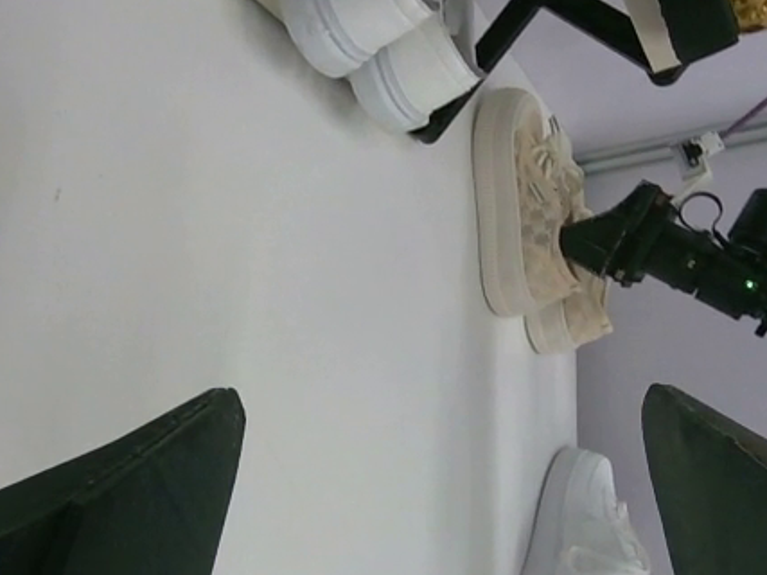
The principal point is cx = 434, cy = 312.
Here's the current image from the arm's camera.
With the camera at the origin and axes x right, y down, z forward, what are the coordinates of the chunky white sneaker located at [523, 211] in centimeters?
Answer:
8.9, -10.1, 70.6
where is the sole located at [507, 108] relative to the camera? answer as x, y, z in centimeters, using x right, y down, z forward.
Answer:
7.5, -21.2, 73.1
